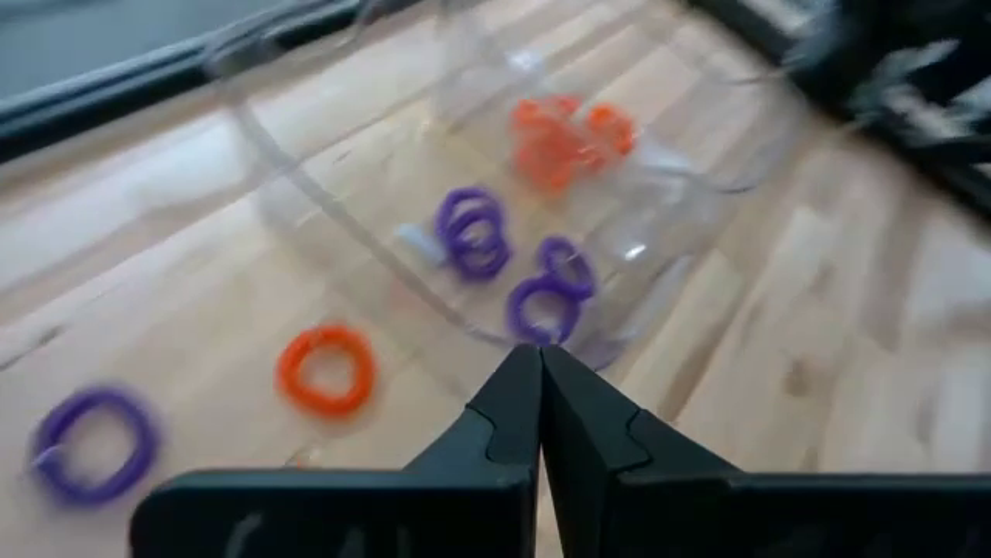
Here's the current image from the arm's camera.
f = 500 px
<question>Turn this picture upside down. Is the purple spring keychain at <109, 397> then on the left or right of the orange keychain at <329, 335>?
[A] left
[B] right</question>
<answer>[B] right</answer>
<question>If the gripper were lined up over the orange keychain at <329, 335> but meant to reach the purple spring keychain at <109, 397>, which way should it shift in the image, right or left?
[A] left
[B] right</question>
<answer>[A] left</answer>
